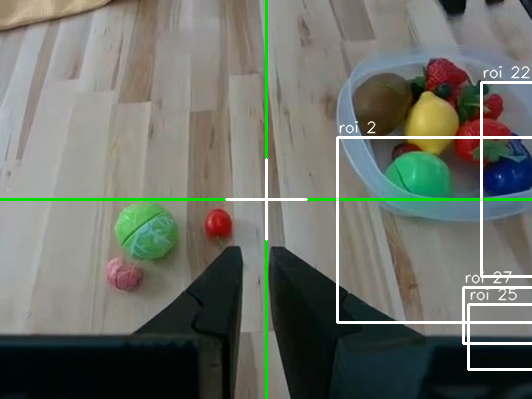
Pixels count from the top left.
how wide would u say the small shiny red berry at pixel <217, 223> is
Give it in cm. roughly 2.3 cm
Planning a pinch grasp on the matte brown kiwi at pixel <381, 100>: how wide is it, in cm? roughly 5.2 cm
